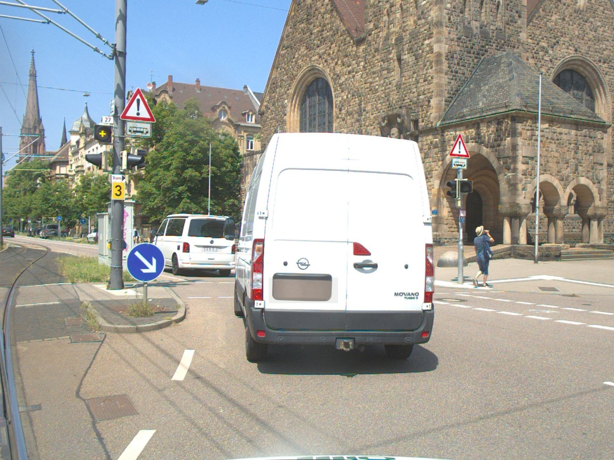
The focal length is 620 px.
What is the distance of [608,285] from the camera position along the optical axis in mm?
19500

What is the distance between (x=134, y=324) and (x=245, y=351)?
7.07ft

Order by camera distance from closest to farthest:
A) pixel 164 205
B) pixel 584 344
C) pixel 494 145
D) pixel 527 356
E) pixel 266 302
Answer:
1. pixel 266 302
2. pixel 527 356
3. pixel 584 344
4. pixel 494 145
5. pixel 164 205

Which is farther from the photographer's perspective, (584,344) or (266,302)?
(584,344)

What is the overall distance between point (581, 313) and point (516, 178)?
1813cm

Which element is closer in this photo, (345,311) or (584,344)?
(345,311)

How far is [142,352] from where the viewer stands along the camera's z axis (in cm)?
745

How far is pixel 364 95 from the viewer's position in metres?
40.0

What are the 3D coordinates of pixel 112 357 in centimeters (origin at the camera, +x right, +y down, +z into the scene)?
(-226, 141, 722)

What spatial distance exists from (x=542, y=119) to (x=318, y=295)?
88.8 feet

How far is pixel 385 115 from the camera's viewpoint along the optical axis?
122 ft

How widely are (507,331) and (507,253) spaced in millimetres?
20402

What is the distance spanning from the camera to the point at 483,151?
31.1 metres

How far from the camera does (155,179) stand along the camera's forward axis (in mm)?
52533

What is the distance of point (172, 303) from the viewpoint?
1140 cm

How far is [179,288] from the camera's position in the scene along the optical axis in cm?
1516

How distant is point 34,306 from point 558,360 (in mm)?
9007

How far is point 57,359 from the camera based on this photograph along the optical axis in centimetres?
709

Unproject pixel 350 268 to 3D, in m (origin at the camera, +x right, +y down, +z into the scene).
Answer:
(0.44, 0.38, 6.25)

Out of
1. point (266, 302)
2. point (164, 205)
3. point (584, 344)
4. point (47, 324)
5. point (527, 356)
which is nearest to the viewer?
point (266, 302)

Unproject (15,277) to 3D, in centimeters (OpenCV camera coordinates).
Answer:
(-856, 133, 1827)

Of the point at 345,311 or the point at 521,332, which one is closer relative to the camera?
the point at 345,311

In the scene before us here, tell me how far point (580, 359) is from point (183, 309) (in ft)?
20.0
